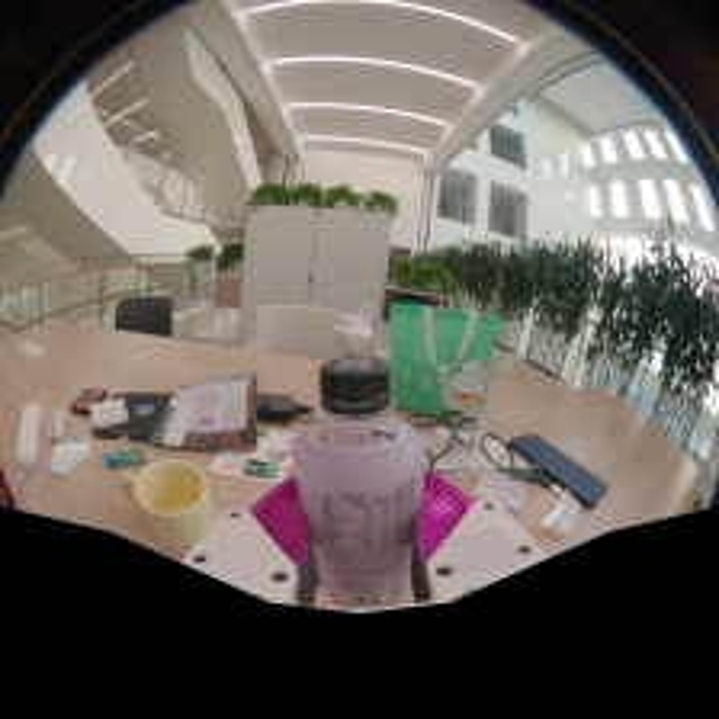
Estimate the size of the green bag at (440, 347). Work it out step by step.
Physical size ≈ 24.4 cm
Edges: (432, 411), (445, 309)
Size in the image = sqrt((445 - 432)^2 + (411 - 309)^2) = 103 px
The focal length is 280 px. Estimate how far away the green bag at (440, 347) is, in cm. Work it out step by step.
Distance = focal length * physical size / size in the image = 280 * 24.4 / 103 = 66.3 cm
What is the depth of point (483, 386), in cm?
62.5
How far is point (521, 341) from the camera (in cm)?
336.5
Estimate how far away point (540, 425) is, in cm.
66.2
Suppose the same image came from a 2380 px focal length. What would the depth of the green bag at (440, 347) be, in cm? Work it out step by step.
Distance = focal length * physical size / size in the image = 2380 * 24.4 / 103 = 563.8 cm
